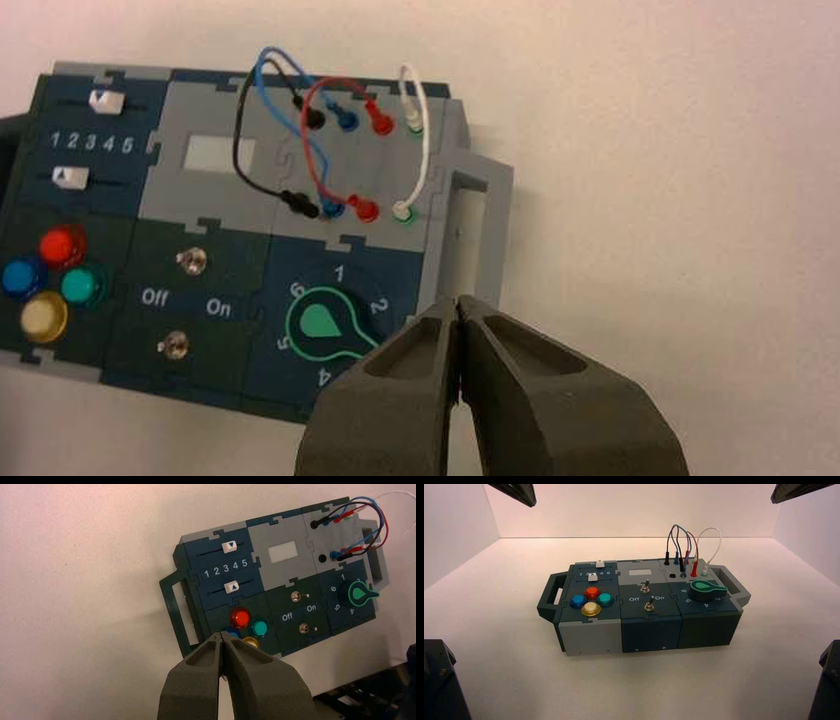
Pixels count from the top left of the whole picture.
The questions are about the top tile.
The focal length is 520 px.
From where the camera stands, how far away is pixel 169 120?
1.186 feet

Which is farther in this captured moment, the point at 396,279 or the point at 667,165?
the point at 667,165

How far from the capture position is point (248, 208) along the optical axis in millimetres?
340

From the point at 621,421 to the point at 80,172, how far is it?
391 millimetres

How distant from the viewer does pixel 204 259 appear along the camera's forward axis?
33.9cm

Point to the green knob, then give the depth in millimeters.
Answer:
[323,325], 297 millimeters

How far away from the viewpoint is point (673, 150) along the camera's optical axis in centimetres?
38.2

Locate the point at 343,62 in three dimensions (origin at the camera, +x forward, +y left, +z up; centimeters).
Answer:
(44.3, 6.5, 14.9)

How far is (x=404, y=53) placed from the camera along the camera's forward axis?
434 mm

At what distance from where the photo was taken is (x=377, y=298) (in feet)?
1.035

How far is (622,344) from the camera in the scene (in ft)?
1.205

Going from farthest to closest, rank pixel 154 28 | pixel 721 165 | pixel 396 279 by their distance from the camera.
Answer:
1. pixel 154 28
2. pixel 721 165
3. pixel 396 279

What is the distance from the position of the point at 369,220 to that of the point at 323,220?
3.0 cm

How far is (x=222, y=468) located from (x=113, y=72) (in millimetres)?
308

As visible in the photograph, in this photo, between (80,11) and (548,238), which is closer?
(548,238)

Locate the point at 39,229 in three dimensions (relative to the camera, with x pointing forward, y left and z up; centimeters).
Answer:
(36.5, 26.7, 0.6)

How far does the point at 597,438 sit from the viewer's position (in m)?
0.071

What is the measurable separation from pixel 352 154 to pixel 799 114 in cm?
32.2
